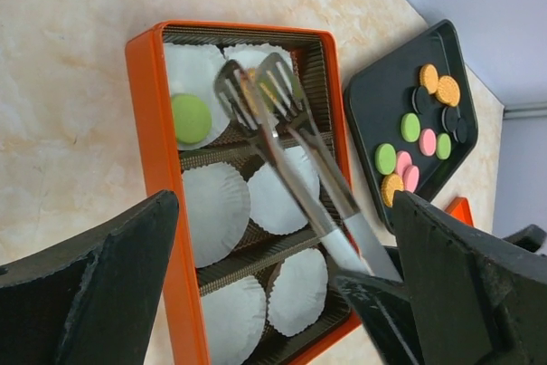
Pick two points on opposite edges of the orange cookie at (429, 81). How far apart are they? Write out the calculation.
Real size ≈ 4.7 cm
Edges: (429, 63), (429, 92)
Size in pixels = 92 - 63 = 29 px
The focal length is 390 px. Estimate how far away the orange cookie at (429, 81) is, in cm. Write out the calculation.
Distance = focal length × real size / size in pixels = 390 × 4.7 / 29 = 63.2 cm
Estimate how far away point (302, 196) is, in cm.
28.1
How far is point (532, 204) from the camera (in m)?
0.873
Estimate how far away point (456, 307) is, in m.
0.093
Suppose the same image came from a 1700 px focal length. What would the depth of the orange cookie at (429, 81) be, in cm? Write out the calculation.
Distance = focal length × real size / size in pixels = 1700 × 4.7 / 29 = 275.5 cm
